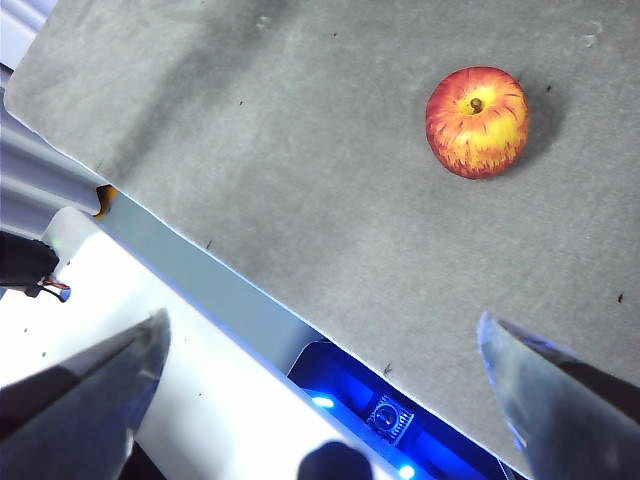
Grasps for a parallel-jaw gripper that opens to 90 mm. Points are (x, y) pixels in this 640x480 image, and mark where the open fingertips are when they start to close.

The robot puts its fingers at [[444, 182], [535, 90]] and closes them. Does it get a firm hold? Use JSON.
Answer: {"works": true}

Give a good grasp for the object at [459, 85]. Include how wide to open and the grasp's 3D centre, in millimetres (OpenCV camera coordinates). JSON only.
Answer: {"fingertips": [[418, 148], [543, 107]], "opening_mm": 88, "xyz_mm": [108, -79, 327]}

